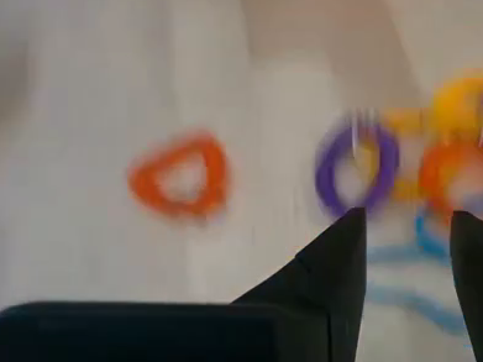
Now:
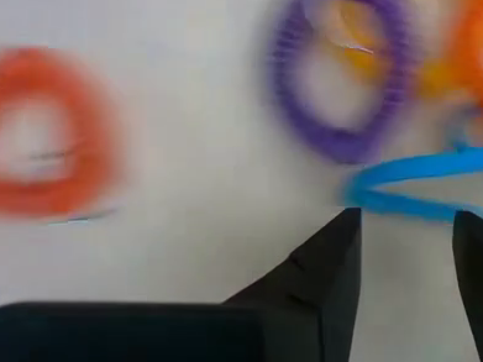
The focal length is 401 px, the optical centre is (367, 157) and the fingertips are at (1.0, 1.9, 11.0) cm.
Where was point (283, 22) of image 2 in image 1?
[332, 145]
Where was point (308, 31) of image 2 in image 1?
[344, 150]
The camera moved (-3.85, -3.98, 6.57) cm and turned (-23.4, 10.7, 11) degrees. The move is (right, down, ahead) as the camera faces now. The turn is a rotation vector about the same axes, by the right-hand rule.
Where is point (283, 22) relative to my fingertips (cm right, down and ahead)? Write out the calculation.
In image 1: (332, 145)
Lens distortion: small
Without the rotation = (332, 145) rotated by (23.4, -10.7, -11) degrees = (227, -18)
Disparity in x = 227 - 283 = -56 px
Pixels from centre = 227 - 367 = -140 px
Depth = (focal length × move right - pixels from centre × move ahead) / disparity = (401 × (-3.85) - (-140) × 6.57) / (-56) = (-1543.85 - (-919.8)) / (-56) = -624.05 / (-56) = 11.1 cm
Right of the camera = (x - centre x) × depth / focal length = (283 - 367) × 11.1 / 401 = -2.3 cm
Down from the camera = (y - centre y) × depth / focal length = (22 - 157) × 11.1 / 401 = -3.7 cm
Offset = (right, down, depth) - fingertips = (-2.3, -3.7, 11.1) - (1.0, 1.9, 11.0) = (-3.3, -5.6, 0.1) cm
Between the fingers? no
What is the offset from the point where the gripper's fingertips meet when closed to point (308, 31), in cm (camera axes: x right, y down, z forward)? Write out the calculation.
In image 1: (344, 150)
Lens distortion: small
Without the rotation = (344, 150) rotated by (23.4, -10.7, -11) degrees = (242, -14)
Disparity in x = 242 - 308 = -66 px
Pixels from centre = 242 - 367 = -125 px
Depth = (focal length × move right - pixels from centre × move ahead) / disparity = (401 × (-3.85) - (-125) × 6.57) / (-66) = (-1543.85 - (-821.25)) / (-66) = -722.6 / (-66) = 10.9 cm
Right of the camera = (x - centre x) × depth / focal length = (308 - 367) × 10.9 / 401 = -1.6 cm
Down from the camera = (y - centre y) × depth / focal length = (31 - 157) × 10.9 / 401 = -3.4 cm
Offset = (right, down, depth) - fingertips = (-1.6, -3.4, 10.9) - (1.0, 1.9, 11.0) = (-2.6, -5.3, -0.1) cm
Between the fingers? no
